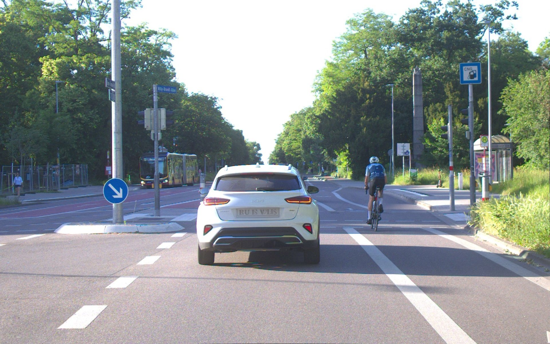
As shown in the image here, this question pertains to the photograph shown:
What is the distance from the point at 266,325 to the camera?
9.14 m

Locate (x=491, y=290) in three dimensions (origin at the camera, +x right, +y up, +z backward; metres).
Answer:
(2.60, -1.44, -11.68)

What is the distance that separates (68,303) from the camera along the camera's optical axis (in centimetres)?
1037

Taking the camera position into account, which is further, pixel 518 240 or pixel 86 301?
pixel 518 240

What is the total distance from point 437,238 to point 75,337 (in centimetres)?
1165

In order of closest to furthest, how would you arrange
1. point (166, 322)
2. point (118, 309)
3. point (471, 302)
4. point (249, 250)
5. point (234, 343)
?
point (234, 343), point (166, 322), point (118, 309), point (471, 302), point (249, 250)

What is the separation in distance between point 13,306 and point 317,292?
11.2 ft

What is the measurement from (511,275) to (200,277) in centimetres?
413

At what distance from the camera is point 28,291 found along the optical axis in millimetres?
11489

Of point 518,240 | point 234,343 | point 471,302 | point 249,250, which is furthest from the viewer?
point 518,240

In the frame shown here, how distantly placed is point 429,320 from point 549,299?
2177 millimetres

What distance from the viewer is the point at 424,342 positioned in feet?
27.3

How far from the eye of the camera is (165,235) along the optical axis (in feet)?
68.6

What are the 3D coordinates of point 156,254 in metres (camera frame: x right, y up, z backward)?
(-1.97, -1.43, -16.52)

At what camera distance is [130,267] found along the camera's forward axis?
47.4 feet

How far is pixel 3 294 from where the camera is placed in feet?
37.0

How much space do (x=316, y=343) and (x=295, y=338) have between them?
24cm

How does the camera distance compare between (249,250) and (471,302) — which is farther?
(249,250)

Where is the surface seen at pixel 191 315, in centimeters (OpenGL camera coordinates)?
(-80, -143, -964)

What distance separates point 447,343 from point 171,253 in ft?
28.4

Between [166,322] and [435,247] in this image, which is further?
[435,247]

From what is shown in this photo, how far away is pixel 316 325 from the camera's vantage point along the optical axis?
9132 millimetres

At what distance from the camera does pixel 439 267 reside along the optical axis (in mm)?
14103
